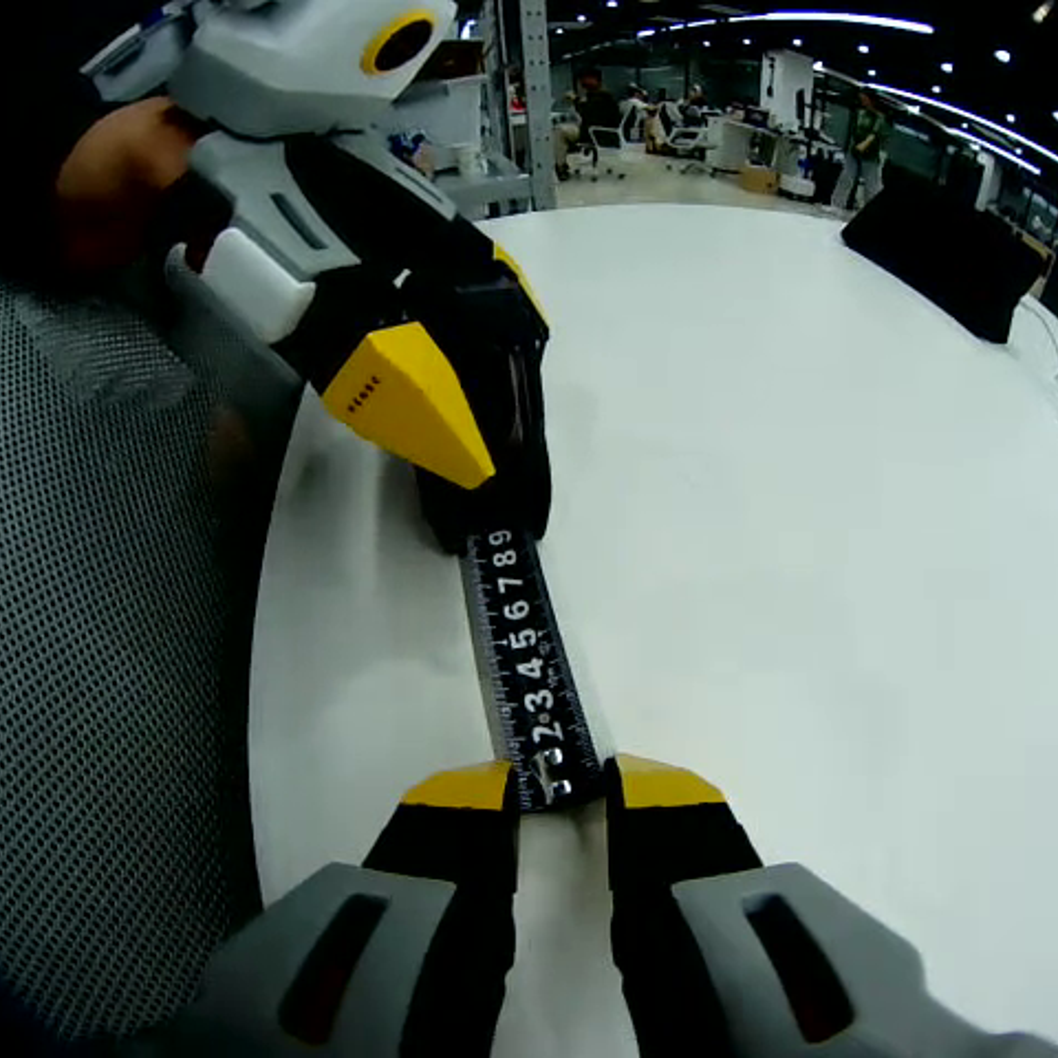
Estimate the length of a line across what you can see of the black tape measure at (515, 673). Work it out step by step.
True span ≈ 2.4 cm
Endpoints: (486, 682), (564, 659)
Apparent span = √((564 - 486)² + (682 - 659)²) = 81 px
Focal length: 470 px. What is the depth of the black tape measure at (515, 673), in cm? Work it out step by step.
Depth = focal length × true span / apparent span = 470 × 2.4 / 81 = 13.9 cm
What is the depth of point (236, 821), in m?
0.116
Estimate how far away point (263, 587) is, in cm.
16.9
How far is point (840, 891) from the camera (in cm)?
9.1
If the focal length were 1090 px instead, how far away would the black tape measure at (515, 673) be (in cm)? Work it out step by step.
Depth = focal length × true span / apparent span = 1090 × 2.4 / 81 = 32.3 cm
